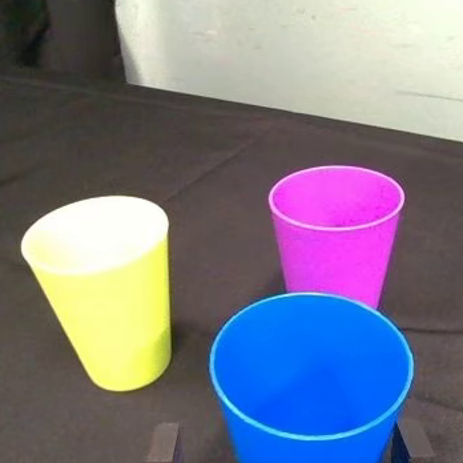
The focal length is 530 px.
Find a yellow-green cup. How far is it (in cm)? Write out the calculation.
Location: (96, 254)
Opposite edges: (76, 202), (165, 366)
Apparent span = sqrt((165 - 76)^2 + (366 - 202)^2) = 187 px
Real span: about 9.3 cm
Depth = focal length * real span / apparent span = 530 * 9.3 / 187 = 26.4 cm
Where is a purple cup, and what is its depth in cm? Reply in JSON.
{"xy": [335, 214], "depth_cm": 29.0}
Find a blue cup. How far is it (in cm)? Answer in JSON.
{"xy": [311, 369], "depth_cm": 20.5}
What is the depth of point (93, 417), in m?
0.253
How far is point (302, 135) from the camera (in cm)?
52.7
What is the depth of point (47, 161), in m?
0.504
